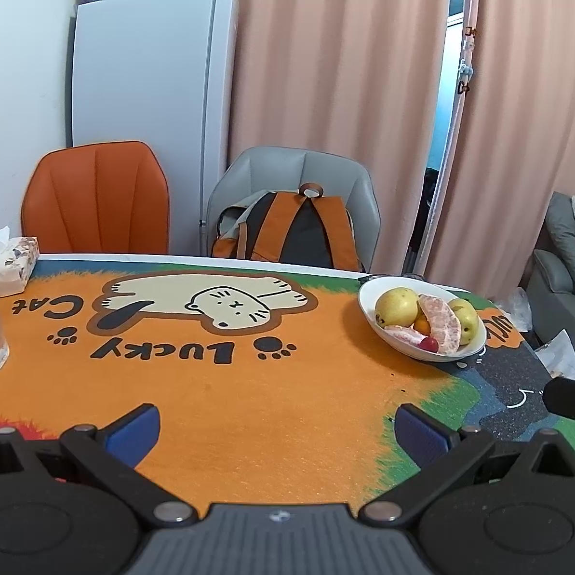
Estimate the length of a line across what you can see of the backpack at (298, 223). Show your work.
Real size ≈ 34.5 cm
Endpoints: (220, 215), (352, 229)
Size in the image = √((352 − 220)² + (229 − 215)²) = 133 px
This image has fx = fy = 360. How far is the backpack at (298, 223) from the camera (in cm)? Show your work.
Depth = focal length × real size / size in the image = 360 × 34.5 / 133 = 93.4 cm
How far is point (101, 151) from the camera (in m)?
0.957
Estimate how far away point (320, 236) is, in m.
0.867
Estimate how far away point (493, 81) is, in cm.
120.0
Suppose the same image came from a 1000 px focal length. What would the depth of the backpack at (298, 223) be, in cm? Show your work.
Depth = focal length × real size / size in the image = 1000 × 34.5 / 133 = 259.4 cm
